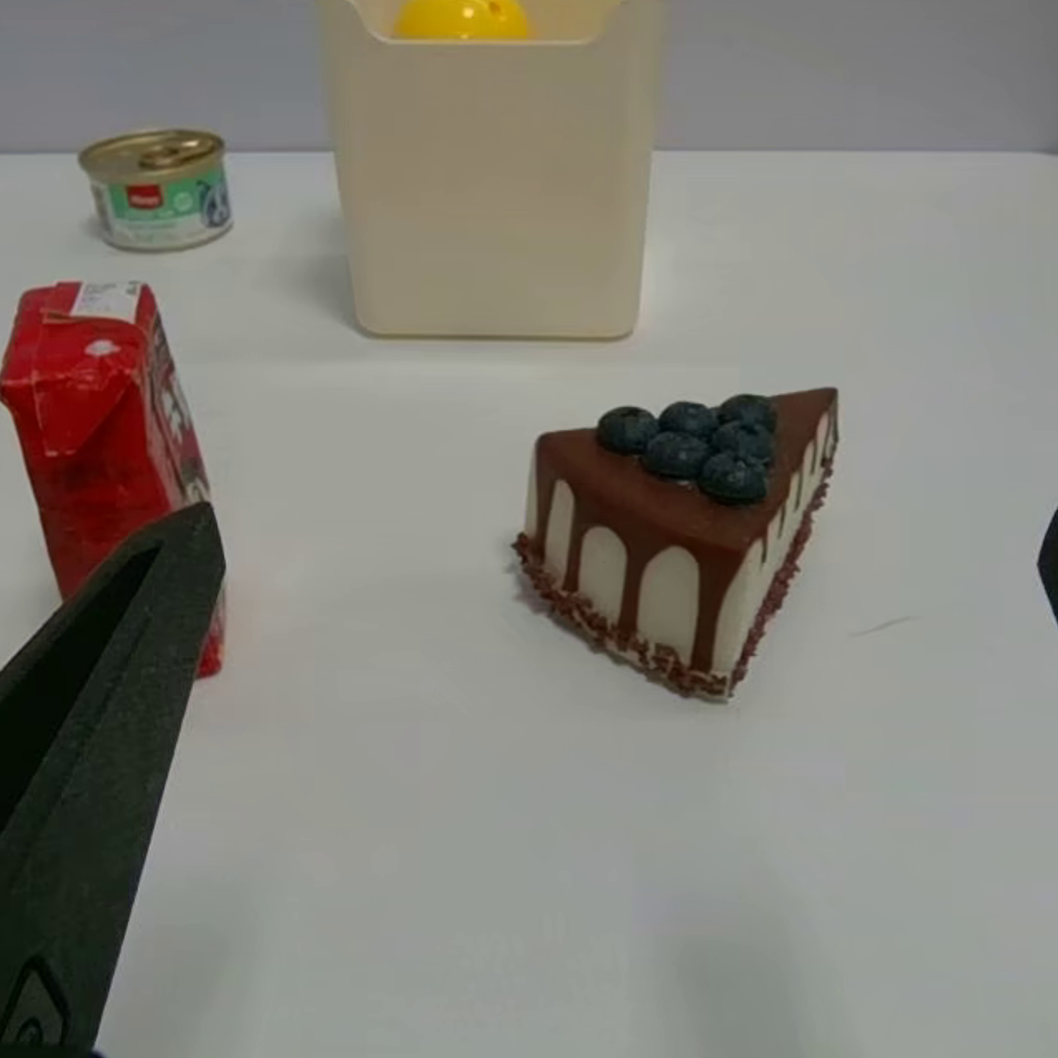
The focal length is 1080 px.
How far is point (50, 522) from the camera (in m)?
0.24
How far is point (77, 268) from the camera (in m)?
0.49
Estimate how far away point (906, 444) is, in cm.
36.8
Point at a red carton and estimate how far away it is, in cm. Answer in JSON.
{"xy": [102, 429], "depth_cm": 22.6}
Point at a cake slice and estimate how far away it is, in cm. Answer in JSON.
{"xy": [686, 535], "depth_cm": 24.6}
